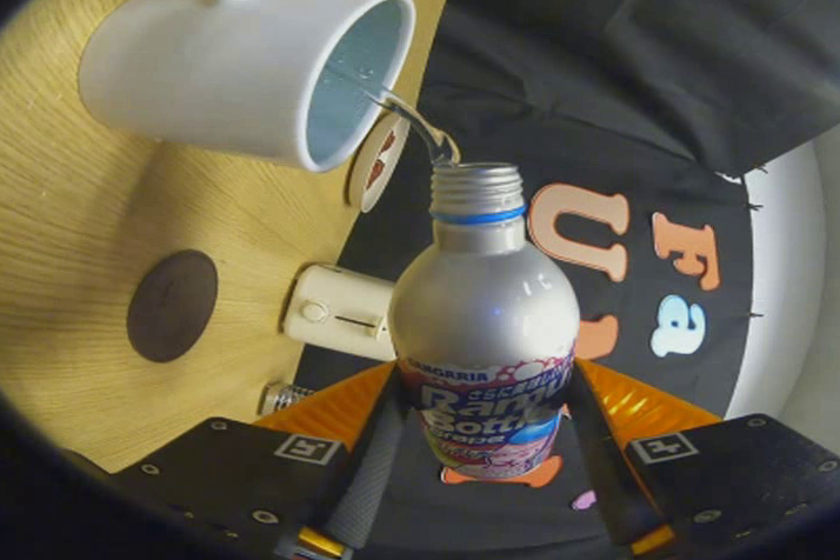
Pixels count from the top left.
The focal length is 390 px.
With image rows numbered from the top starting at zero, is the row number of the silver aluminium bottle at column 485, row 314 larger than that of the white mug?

yes

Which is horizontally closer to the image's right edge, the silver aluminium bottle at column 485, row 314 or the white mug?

the silver aluminium bottle

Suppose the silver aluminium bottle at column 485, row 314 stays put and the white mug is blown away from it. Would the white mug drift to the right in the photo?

no

